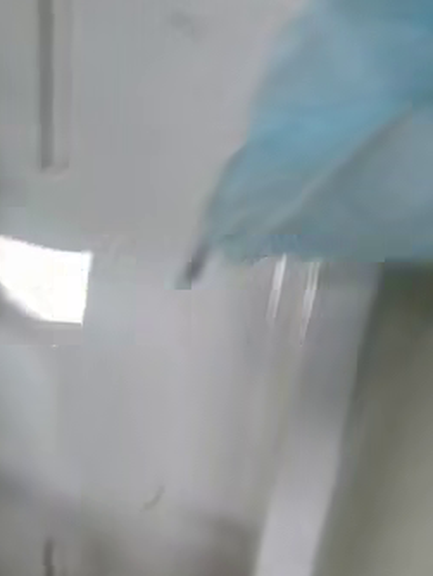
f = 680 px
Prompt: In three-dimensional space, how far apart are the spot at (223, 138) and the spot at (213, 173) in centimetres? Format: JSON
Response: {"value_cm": 0.7}

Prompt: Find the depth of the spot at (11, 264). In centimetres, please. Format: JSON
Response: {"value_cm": 15.9}

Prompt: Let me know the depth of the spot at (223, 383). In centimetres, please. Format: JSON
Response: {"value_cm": 15.9}

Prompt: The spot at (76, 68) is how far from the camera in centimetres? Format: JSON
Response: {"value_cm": 14.0}

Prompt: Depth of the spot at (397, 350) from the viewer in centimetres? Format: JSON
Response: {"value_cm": 15.9}

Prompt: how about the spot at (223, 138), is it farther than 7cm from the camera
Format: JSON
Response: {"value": true}

